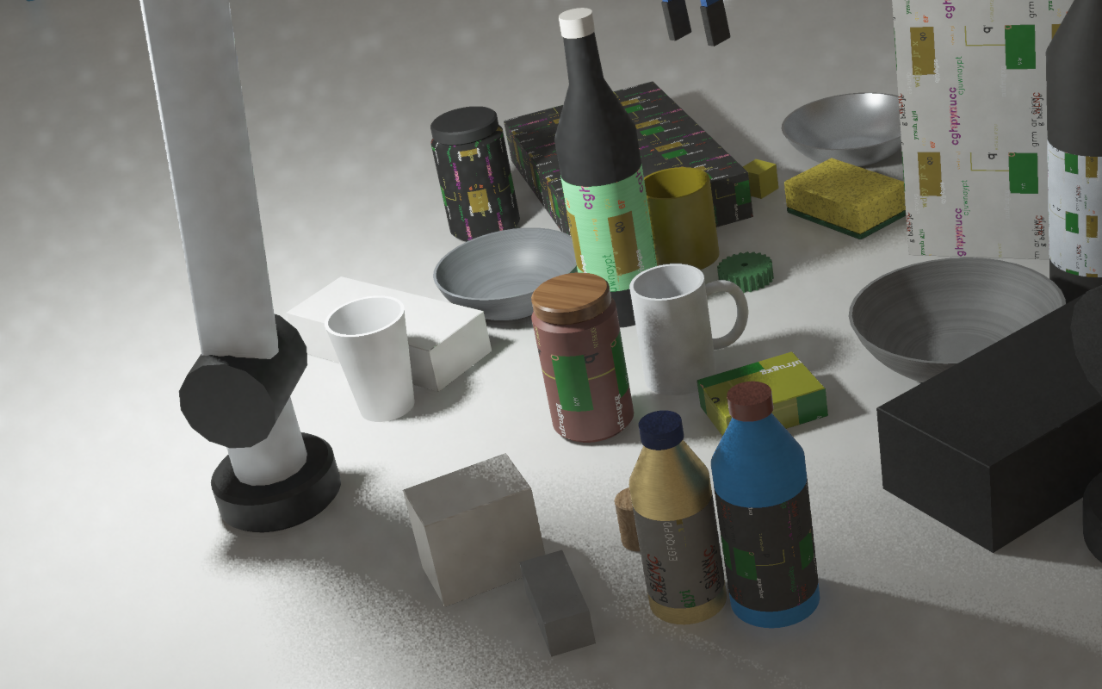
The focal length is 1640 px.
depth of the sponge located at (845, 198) 1.64 m
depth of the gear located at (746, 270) 1.59 m
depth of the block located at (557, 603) 1.18 m
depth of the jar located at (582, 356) 1.36 m
